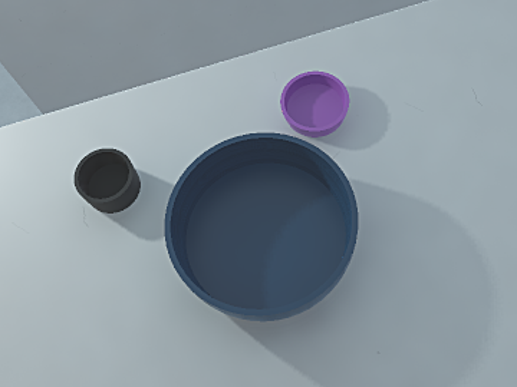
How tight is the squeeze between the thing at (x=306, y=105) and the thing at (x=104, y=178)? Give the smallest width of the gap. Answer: approx. 12.2 cm
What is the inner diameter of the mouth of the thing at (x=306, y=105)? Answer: approx. 4.8 cm
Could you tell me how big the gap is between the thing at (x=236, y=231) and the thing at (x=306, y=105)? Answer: approx. 2.2 cm
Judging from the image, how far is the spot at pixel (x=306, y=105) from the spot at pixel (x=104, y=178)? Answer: approx. 17.0 cm
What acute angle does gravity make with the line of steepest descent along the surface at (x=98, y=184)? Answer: approx. 89 degrees
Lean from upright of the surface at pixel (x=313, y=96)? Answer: approx. 90 degrees
